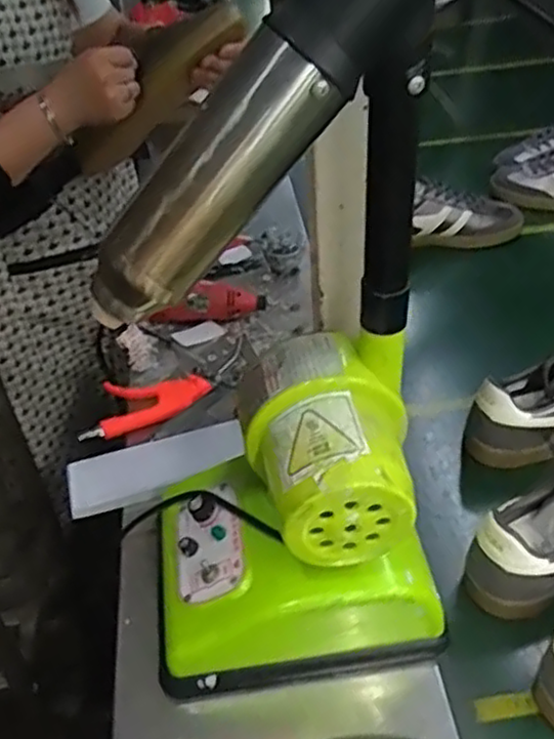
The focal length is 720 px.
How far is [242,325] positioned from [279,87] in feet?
1.848

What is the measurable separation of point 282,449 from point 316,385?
5.3 centimetres

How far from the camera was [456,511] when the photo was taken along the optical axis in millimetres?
757

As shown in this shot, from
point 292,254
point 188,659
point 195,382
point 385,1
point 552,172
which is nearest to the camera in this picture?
point 385,1

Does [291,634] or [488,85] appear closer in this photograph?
[291,634]

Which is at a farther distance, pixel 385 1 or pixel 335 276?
pixel 335 276

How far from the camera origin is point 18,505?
3.195ft

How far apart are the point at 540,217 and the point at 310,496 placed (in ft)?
2.835

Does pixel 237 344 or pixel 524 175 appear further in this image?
pixel 524 175

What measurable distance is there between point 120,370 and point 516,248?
62.1 centimetres

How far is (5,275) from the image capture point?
0.871 metres

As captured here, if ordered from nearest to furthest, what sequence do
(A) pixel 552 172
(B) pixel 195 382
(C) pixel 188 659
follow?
(C) pixel 188 659 → (B) pixel 195 382 → (A) pixel 552 172

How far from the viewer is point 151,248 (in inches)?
16.67

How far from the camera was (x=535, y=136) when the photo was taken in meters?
1.221

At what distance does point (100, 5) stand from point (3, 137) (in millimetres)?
414

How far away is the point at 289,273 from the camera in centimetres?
101.3

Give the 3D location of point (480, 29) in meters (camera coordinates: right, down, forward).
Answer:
(0.548, -0.915, 1.938)

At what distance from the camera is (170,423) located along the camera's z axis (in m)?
0.788

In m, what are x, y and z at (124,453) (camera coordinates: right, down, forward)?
(-0.164, 0.090, 0.780)

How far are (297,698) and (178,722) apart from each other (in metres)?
0.106

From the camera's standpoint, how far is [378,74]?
401mm

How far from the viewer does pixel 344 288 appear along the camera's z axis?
23.12 inches

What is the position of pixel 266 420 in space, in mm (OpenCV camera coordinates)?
(-8, 38, 545)
